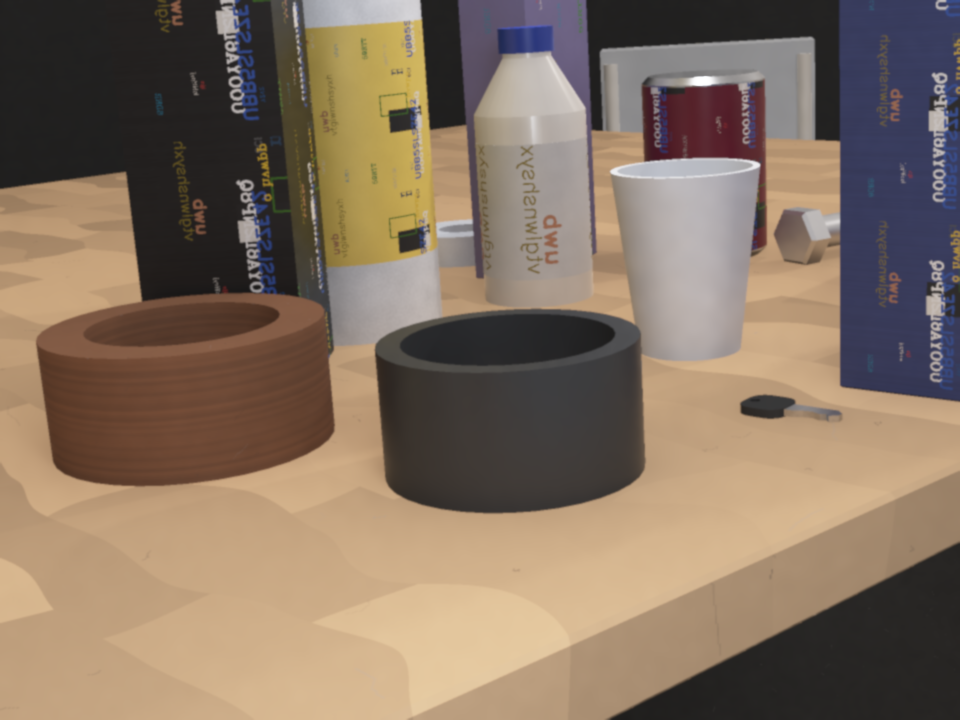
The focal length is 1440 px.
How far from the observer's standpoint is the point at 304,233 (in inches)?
25.41

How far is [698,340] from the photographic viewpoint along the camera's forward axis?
0.646 m

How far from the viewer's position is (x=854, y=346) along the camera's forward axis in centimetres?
58.5

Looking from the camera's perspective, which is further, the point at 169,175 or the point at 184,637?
the point at 169,175

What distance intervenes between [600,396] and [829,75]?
4.522 meters

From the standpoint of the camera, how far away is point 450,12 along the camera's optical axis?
3.844m

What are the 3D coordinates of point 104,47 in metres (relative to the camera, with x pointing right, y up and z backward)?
(-0.859, 0.715, -3.306)

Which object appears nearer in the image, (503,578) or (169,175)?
(503,578)

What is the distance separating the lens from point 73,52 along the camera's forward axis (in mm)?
3266

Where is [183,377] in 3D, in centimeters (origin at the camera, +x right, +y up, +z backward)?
(-10.6, -0.6, -51.6)

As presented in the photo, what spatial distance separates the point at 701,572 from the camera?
418mm

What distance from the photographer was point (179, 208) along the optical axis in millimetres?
618

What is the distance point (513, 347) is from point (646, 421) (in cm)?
6.2

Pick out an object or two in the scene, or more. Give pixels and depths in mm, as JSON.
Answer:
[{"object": "bottle", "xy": [533, 178], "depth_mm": 761}]

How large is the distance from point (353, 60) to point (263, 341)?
21.1 centimetres

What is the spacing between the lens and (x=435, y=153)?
156.7 cm

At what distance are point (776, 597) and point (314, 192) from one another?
328 mm

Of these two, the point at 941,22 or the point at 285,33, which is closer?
the point at 941,22
